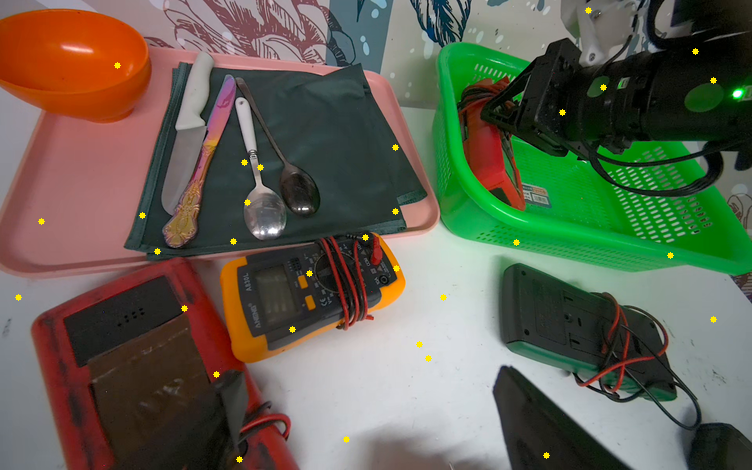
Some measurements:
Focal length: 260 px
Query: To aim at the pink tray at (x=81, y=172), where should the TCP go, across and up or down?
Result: left: 263 millimetres; up: 24 millimetres
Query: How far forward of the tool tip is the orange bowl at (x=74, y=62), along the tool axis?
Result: roughly 236 millimetres
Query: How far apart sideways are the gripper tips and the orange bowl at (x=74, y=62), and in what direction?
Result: left: 291 millimetres
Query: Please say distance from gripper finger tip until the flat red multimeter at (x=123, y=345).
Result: roughly 166 millimetres
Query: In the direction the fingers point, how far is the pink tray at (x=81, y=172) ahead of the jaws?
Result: roughly 172 millimetres
